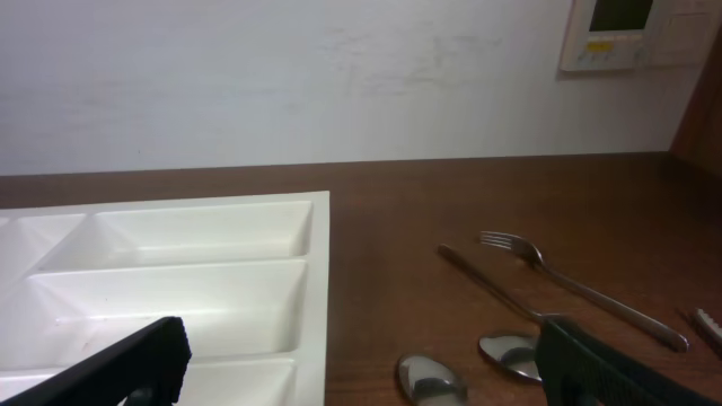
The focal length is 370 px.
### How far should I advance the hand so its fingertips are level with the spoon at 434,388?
112 mm

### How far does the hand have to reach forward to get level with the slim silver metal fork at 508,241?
284 mm

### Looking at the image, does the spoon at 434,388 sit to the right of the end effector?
Yes

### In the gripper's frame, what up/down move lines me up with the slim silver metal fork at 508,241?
Down by 140 mm

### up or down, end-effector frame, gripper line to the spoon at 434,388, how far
Down by 161 mm

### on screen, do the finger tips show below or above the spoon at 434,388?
Above

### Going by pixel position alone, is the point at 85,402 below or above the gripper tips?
Below

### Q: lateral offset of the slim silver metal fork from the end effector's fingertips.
Right by 167 mm

